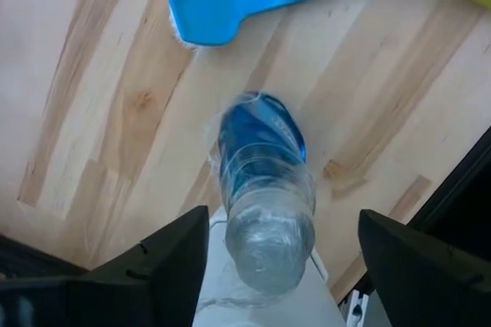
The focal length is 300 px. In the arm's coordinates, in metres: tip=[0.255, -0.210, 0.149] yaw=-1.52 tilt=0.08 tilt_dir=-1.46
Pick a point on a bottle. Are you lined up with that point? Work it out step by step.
Bottle: at (264, 199)
Going straight down, the gripper lands at: (288, 220)
Error right in the picture ~ -0.009 m
Error up in the picture ~ 0.011 m
Picture right, in the arm's axes = (cos(yaw), sin(yaw)) = (cos(-1.52), sin(-1.52)) = (0.051, -0.999)
Picture up, in the arm's axes = (-sin(yaw), cos(yaw)) = (0.999, 0.051)
Move = error right * picture right + error up * picture up = -0.009 * (0.051, -0.999) + 0.011 * (0.999, 0.051) = (0.011, 0.010) m
Goal = tip + move = (0.255, -0.210) + (0.011, 0.010) = (0.266, -0.200) m
Distance to move = sqrt(0.011**2 + 0.010**2) = 0.015 m
Lined up (within 0.02 m)? 0.015 < 0.02, so yes
